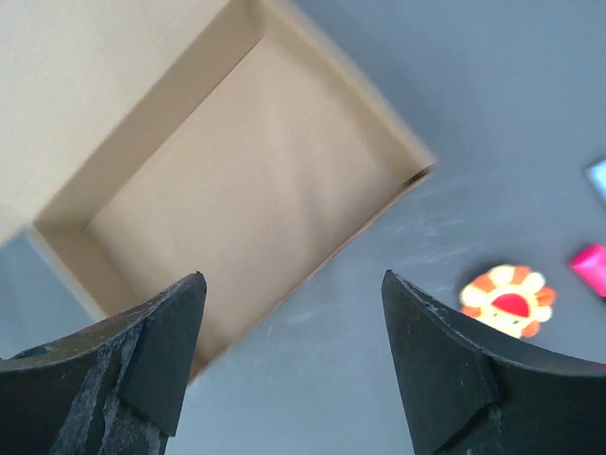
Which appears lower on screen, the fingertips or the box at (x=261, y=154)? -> The fingertips.
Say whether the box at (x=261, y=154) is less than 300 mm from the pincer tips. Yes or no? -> Yes.
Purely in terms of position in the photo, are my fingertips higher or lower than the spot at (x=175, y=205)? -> Lower.
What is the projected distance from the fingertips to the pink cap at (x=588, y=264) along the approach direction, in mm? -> 79
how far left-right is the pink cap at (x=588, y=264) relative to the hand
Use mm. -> right by 222
